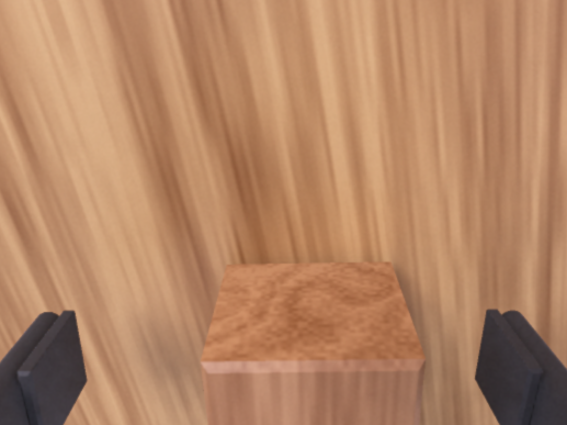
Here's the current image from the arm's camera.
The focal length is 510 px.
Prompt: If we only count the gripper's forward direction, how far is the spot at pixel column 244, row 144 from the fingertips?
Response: Approximately 18 mm.

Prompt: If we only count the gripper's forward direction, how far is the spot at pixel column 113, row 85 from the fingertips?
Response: Approximately 19 mm.

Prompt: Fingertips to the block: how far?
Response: I'd put it at 18 mm.

